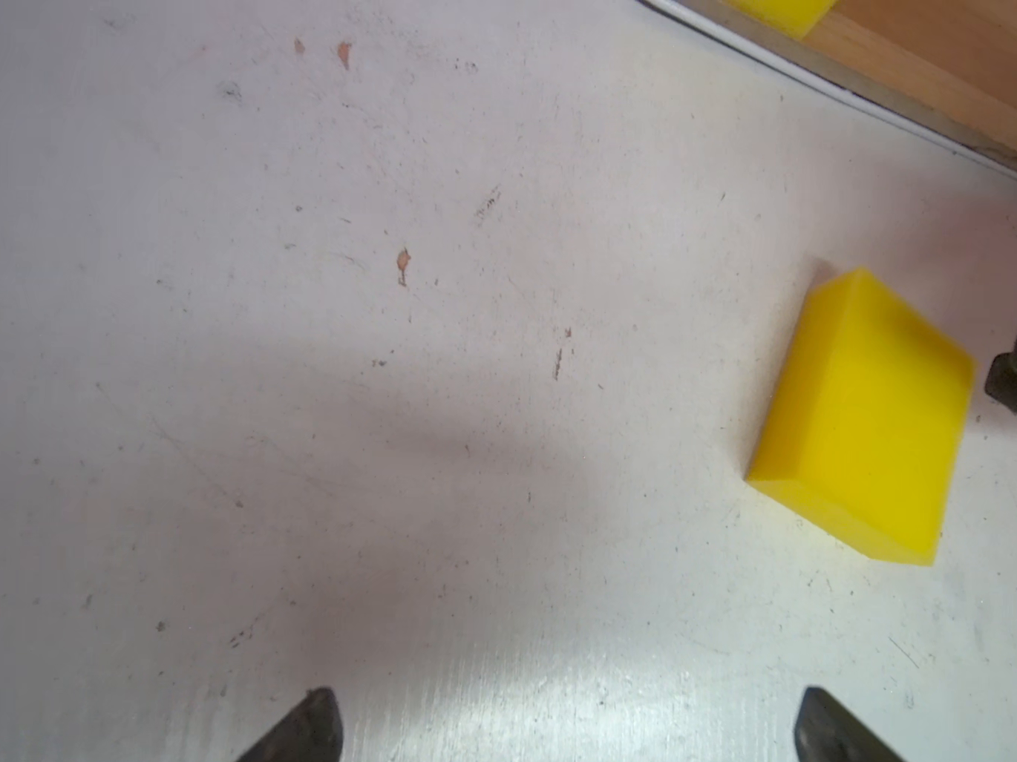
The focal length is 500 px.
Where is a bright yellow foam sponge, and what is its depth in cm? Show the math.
Location: (856, 452)
Edge pixels: (777, 383), (958, 443)
Size in pixels = √((958 - 777)² + (443 - 383)²) = 191 px
Real size ≈ 7.4 cm
Depth = focal length · real size / size in pixels = 500 · 7.4 / 191 = 19.4 cm
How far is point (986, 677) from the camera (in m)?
0.228
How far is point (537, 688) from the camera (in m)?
0.157
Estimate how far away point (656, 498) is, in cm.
17.8
